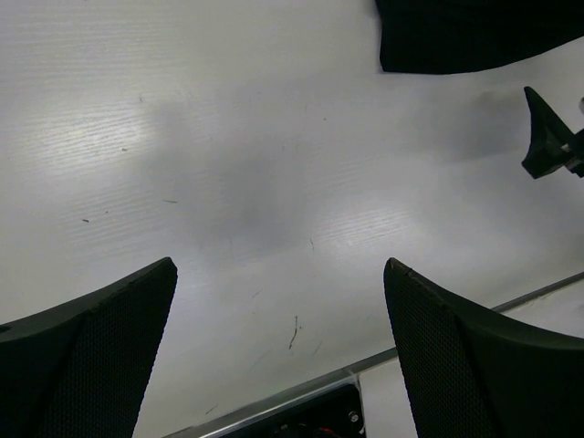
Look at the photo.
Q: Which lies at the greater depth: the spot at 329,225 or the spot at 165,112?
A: the spot at 329,225
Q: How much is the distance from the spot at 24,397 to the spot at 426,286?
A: roughly 10.0 centimeters
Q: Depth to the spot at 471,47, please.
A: roughly 37.3 centimeters
